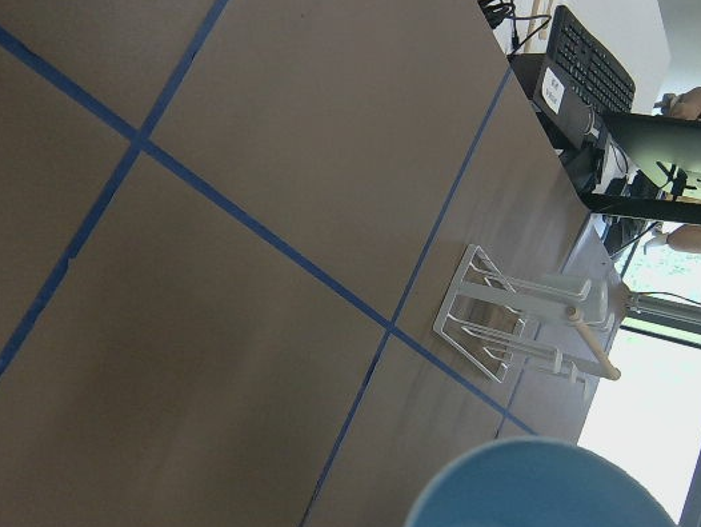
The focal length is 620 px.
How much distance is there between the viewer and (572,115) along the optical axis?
3.644ft

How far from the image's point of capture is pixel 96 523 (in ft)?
1.673

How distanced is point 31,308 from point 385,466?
0.515m

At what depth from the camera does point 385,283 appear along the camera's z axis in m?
0.735

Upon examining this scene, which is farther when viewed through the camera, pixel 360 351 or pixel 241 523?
pixel 360 351

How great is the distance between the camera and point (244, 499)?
63.0cm

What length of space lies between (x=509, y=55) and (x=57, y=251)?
2.700ft

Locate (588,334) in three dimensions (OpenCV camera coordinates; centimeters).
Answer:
(29.4, 8.7, 76.6)

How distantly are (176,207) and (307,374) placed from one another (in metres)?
0.245

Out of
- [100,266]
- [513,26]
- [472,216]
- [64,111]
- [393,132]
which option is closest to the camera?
[64,111]

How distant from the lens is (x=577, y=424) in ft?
4.356

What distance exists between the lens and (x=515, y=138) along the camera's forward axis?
89.3cm

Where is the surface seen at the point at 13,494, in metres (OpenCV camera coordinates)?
(-0.244, 0.167, 0.454)

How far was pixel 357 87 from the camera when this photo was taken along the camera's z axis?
0.633 metres

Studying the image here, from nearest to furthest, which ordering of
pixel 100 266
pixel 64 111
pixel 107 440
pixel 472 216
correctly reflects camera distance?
1. pixel 64 111
2. pixel 100 266
3. pixel 107 440
4. pixel 472 216

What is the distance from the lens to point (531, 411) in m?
1.126

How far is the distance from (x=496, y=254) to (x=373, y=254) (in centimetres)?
28.5

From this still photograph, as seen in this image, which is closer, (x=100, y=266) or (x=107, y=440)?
(x=100, y=266)

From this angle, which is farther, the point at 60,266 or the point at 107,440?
the point at 107,440

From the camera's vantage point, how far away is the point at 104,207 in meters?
0.461

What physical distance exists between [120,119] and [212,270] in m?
0.151

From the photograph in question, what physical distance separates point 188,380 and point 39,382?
5.10 inches

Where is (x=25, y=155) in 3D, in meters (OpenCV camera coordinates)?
(-0.217, -0.072, 0.414)
